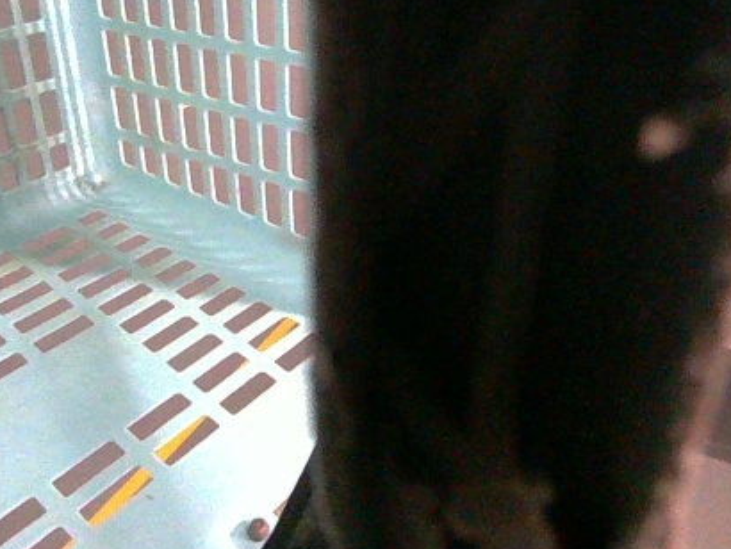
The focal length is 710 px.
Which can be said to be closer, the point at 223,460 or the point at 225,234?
the point at 223,460

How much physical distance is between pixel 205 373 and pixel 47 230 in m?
0.119

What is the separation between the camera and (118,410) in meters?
0.242

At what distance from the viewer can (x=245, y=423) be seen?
0.237 m

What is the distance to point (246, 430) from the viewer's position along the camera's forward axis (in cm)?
23.4

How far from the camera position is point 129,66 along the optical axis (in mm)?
311

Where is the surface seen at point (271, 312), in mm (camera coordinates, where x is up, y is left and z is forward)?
(-15, 37, 278)

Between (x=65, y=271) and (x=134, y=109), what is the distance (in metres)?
0.082

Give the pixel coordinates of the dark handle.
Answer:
[535,234]

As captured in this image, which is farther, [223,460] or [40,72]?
[40,72]

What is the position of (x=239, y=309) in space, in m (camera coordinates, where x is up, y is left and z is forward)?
(-0.013, 0.049, 0.279)

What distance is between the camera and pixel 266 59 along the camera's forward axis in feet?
0.898

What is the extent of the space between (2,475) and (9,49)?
0.178 meters

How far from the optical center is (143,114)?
32.0 cm

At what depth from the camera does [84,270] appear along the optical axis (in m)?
0.297

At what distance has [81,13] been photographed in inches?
11.94

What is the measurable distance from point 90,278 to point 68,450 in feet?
0.283
